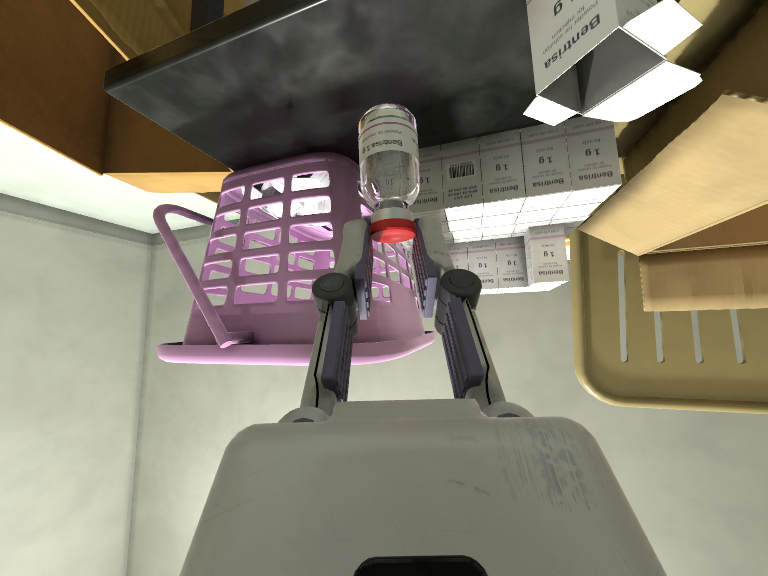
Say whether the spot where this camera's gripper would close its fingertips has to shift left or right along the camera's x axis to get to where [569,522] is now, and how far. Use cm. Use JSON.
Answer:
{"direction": "right", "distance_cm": 2.3}

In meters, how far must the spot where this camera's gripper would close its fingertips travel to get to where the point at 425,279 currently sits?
0.032

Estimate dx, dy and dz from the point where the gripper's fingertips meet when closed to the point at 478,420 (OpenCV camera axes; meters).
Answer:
(0.014, 0.041, -0.080)

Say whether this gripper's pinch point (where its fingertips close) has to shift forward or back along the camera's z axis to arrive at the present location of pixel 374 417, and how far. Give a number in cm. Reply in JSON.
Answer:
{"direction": "back", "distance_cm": 7.6}

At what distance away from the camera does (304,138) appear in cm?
27.3

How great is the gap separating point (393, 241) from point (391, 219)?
0.78 inches

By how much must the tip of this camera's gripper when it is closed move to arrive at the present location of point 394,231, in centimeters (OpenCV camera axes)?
(0.0, -1.1, -0.7)

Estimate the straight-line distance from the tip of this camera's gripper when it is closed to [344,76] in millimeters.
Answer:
159

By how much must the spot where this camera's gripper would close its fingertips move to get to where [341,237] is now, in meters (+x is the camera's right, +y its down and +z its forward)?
(-0.044, -0.032, 0.128)

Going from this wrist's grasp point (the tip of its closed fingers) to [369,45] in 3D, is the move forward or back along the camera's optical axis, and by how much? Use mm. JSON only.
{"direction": "forward", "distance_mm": 48}

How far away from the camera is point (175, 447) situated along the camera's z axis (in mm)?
1629

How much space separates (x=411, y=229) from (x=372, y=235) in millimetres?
18

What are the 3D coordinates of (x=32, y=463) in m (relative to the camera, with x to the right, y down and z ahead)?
(-1.639, 0.818, 1.327)

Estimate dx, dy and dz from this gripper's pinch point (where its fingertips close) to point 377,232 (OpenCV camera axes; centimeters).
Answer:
(-0.7, -1.0, -0.7)

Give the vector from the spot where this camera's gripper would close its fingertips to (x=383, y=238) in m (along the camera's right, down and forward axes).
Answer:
(-0.005, -0.009, 0.003)

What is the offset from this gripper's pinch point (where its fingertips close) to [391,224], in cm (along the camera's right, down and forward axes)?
(-0.1, -1.3, -1.0)

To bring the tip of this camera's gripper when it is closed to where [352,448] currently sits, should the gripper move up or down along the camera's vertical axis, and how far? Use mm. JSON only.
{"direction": "down", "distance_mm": 44}

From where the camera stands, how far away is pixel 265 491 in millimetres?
47

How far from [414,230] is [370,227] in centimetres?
2.0

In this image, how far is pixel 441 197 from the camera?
28.1 cm
